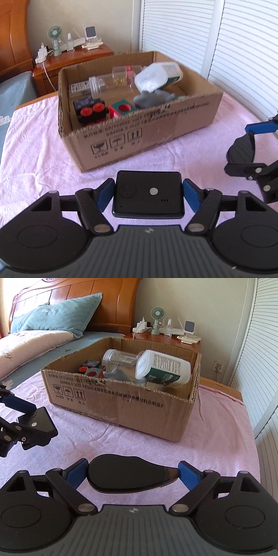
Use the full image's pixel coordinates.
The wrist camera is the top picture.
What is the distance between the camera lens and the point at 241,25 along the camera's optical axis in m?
0.372

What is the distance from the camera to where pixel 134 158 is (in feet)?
0.772

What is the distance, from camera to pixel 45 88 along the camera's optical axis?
30.07 inches

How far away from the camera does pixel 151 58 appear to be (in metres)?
0.400

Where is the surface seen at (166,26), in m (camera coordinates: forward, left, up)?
(0.805, -0.156, 0.710)

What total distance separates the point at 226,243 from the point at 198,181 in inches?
6.90

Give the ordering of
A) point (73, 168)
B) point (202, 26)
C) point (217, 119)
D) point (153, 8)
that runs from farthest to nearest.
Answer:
point (153, 8) → point (202, 26) → point (217, 119) → point (73, 168)

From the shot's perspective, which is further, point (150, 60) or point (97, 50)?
point (97, 50)

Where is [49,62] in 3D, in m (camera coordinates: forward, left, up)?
(0.747, 0.528, 0.447)

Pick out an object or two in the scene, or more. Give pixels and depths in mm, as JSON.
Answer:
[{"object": "pink bed cover", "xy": [44, 154], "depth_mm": 239}]

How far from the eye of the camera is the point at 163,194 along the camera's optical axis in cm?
13.3

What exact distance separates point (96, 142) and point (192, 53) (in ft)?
2.514

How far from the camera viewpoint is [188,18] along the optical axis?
621 millimetres

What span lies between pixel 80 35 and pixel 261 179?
1.293 meters

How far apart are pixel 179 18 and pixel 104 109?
31.53 inches

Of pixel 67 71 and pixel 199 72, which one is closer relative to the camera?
pixel 67 71

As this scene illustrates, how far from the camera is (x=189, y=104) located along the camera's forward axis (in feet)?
0.698

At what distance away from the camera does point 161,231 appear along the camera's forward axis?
0.056 m
